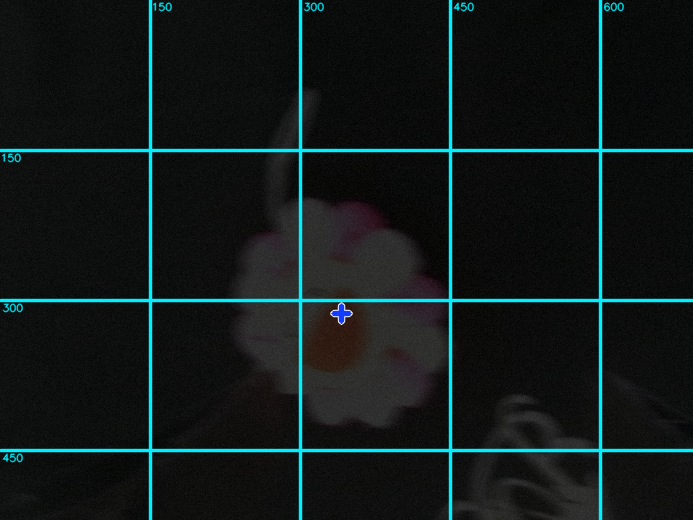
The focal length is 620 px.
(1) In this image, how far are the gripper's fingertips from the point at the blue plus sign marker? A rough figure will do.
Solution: My estimate: 36 millimeters.
